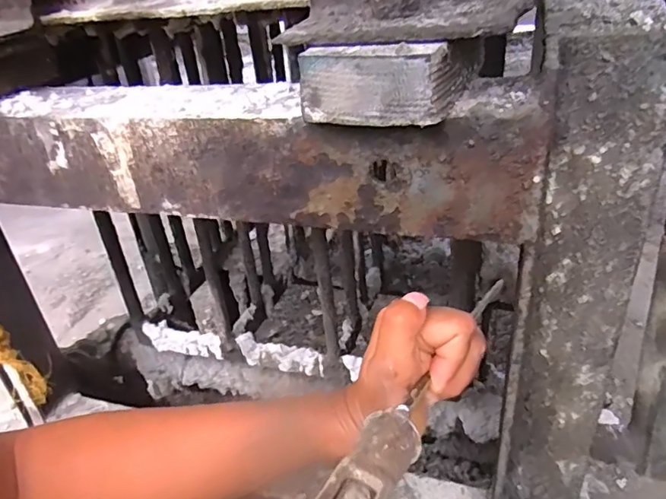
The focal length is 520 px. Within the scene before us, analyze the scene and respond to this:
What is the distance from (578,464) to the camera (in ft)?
1.209

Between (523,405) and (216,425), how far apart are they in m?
0.204

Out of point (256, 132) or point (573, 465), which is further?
point (573, 465)

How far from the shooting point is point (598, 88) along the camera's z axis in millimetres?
241

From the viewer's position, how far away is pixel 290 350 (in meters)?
0.513

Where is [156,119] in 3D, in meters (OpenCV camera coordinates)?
(-0.090, -0.067, 0.265)

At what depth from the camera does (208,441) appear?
313 mm

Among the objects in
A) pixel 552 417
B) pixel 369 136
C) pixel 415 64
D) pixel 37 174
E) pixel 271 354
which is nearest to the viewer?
pixel 415 64

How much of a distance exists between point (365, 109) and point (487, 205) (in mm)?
69

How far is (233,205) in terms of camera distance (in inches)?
10.91

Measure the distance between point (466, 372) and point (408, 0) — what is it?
7.68 inches

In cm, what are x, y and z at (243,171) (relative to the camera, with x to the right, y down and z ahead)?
(-4.5, -3.9, 26.3)

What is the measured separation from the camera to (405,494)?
0.407 meters

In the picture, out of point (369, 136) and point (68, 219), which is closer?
point (369, 136)

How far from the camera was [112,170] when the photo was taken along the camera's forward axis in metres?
0.293

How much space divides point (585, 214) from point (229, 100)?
196mm

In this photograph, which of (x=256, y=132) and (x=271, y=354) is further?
(x=271, y=354)

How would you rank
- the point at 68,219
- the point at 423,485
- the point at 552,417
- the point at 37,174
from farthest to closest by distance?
1. the point at 68,219
2. the point at 423,485
3. the point at 552,417
4. the point at 37,174

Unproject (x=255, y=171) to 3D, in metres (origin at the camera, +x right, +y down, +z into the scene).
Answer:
(-0.039, -0.039, 0.261)

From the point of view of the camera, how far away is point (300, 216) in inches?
10.48

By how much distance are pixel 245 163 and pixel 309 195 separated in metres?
0.036

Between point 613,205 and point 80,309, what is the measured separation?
1101 mm

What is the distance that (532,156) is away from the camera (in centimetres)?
21.1
